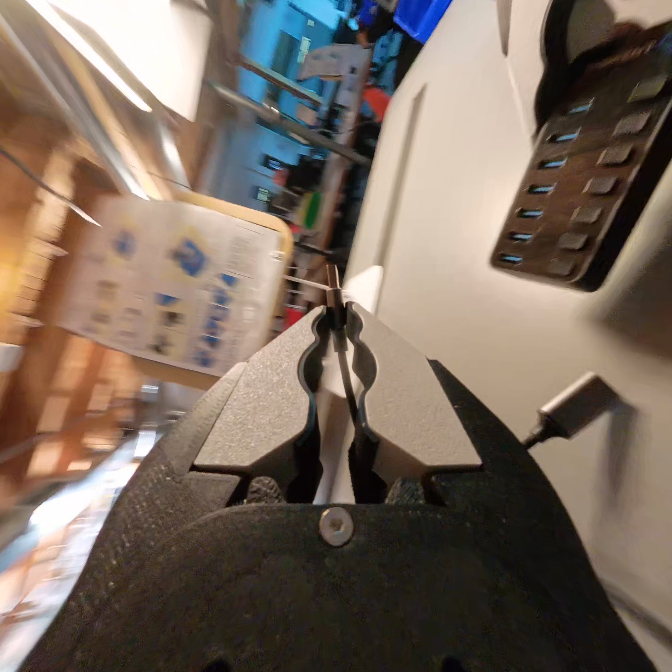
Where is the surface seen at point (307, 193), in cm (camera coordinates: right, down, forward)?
(-22.8, -113.8, 225.6)

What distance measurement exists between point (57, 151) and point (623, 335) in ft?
13.435

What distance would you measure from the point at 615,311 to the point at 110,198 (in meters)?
0.790

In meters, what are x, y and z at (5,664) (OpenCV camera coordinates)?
(-4.240, 4.208, 3.616)

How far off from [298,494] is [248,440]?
33.5 cm

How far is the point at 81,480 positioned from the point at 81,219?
343.5 centimetres

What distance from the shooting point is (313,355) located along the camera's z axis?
0.104 metres

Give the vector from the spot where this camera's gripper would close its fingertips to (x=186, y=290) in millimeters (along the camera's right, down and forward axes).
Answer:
(-266, -65, 347)

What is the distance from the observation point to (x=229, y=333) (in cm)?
50.7

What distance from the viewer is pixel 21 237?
2554mm

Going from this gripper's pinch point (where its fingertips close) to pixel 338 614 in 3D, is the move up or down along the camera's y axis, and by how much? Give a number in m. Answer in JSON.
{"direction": "down", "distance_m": 0.056}

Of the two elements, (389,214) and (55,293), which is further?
(55,293)

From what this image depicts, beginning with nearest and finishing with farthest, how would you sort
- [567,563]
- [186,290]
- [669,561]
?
[567,563] < [669,561] < [186,290]

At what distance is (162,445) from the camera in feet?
0.226

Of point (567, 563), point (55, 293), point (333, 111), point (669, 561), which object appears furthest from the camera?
point (333, 111)

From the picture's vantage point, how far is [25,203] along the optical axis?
2561mm

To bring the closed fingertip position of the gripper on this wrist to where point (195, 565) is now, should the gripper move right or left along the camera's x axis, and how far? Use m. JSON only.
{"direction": "left", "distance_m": 0.023}

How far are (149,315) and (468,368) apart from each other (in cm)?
51.8

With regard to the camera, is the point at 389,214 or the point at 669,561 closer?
the point at 669,561

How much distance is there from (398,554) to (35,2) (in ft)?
2.067

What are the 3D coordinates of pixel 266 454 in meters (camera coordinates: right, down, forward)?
(-0.016, 0.028, 0.067)

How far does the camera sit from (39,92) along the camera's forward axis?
8.230 ft

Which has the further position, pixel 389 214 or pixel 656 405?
pixel 389 214

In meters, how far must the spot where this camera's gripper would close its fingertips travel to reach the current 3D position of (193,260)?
0.446

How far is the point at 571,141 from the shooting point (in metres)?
0.137

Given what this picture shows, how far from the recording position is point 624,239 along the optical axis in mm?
126

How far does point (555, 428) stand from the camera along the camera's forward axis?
12.9 cm
